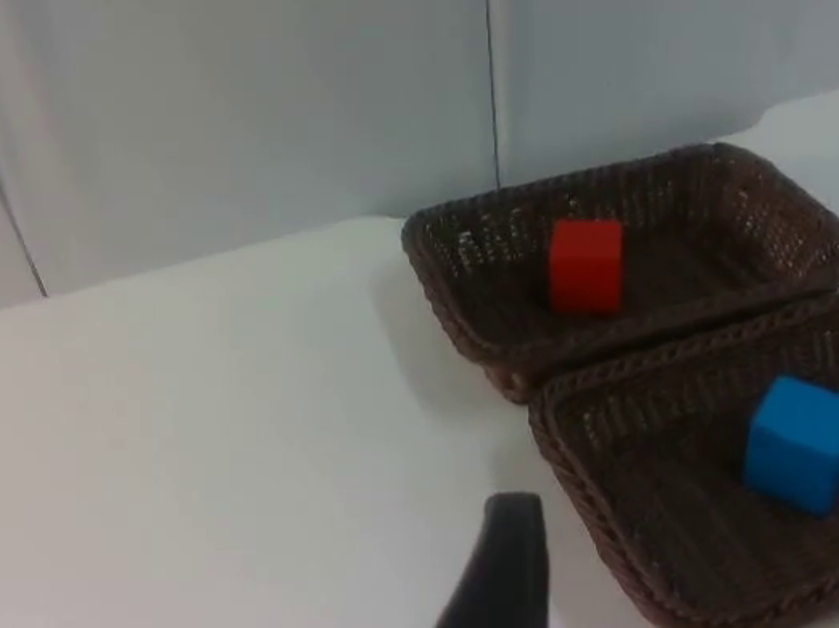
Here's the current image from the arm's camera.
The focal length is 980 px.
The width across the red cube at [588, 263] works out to 0.05 metres.
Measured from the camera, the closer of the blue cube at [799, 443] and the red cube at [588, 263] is the blue cube.
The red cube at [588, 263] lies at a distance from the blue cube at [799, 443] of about 0.20 metres.
